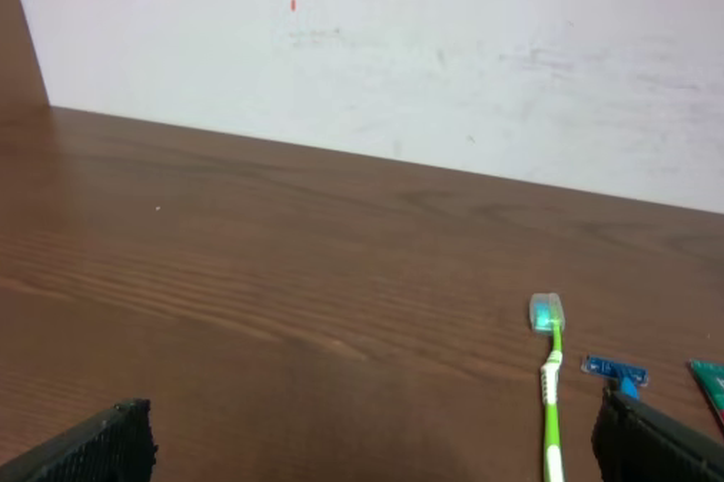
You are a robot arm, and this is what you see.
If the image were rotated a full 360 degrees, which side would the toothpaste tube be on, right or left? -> Right
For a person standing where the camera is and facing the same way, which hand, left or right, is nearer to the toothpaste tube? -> Right
